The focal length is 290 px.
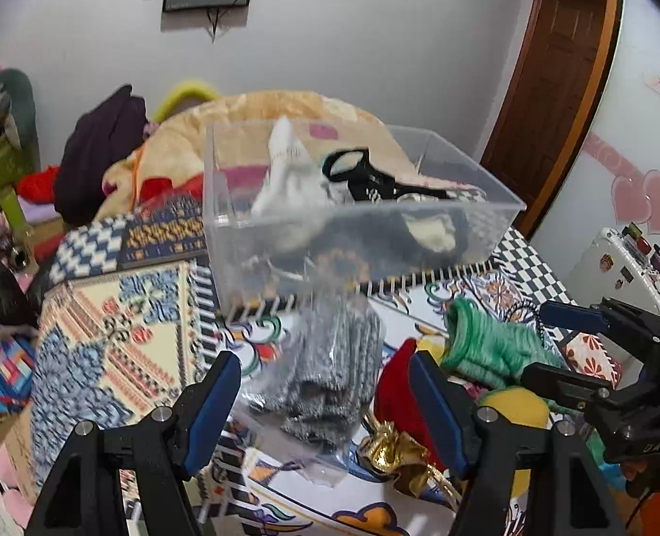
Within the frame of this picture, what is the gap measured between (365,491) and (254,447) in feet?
0.207

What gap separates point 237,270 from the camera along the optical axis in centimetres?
16.1

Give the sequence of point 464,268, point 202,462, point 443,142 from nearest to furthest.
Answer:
point 202,462, point 464,268, point 443,142

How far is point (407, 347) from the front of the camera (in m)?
0.173

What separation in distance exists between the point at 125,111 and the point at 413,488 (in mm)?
958

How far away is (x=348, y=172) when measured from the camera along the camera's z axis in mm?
231

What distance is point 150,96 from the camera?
1061mm

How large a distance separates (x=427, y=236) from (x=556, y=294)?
201mm

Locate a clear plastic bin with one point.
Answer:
(506,206)

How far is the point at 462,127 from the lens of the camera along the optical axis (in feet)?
6.281

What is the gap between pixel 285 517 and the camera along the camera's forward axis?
0.103 m

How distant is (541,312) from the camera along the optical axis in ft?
0.589

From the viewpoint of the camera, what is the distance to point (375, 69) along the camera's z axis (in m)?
1.405

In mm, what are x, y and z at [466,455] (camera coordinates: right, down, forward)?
(35, 47, 57)

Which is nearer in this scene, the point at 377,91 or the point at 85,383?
the point at 85,383

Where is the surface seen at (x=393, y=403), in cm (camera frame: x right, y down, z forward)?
(3.4, 7.2, 14.1)

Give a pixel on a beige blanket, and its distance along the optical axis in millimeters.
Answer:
(287,111), 697 millimeters

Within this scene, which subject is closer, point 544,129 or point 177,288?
point 177,288

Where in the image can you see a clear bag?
(325, 377)

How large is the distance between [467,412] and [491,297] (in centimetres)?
19.2
